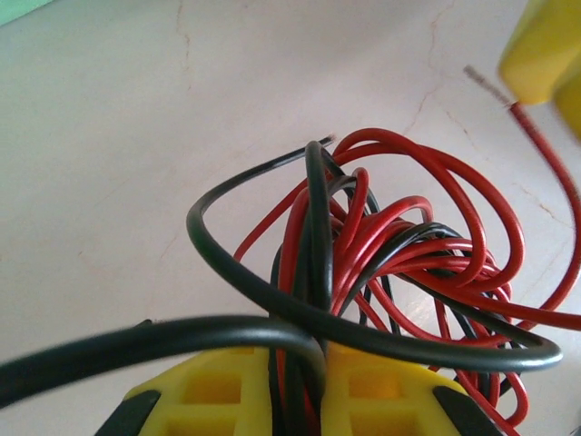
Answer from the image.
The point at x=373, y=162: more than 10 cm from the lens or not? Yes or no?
yes
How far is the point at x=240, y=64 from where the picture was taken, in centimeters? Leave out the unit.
22.3
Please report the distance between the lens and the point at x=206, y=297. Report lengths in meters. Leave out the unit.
0.208
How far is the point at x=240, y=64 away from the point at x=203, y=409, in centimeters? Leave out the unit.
20.8
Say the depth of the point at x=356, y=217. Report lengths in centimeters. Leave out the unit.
9.4
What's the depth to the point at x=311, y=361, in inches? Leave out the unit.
2.4
